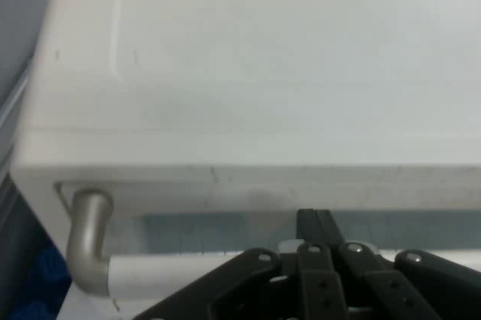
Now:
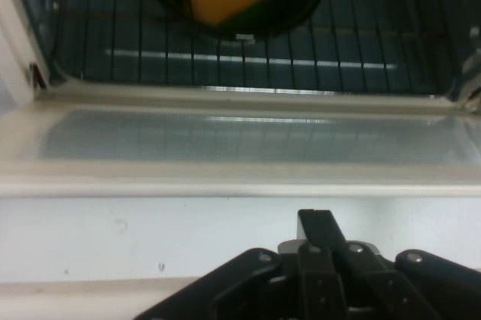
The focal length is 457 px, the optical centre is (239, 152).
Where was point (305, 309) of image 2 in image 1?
on the gripper
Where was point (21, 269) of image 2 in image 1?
out of view
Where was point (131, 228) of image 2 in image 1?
out of view
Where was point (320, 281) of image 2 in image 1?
on the gripper
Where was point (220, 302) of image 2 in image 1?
on the gripper
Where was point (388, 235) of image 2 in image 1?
out of view
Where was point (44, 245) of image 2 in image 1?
out of view
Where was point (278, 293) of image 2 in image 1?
moved
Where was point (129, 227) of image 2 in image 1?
out of view
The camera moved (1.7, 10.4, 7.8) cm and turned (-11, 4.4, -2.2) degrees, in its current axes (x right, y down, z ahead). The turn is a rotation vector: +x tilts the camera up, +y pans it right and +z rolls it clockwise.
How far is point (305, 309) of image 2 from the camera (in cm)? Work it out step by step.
In image 1: it moves with the camera, so can't triangulate
Estimated depth: about 10.1 cm
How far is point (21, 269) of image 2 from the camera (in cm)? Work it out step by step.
In image 1: out of view, so can't triangulate
Estimated depth: about 37.9 cm
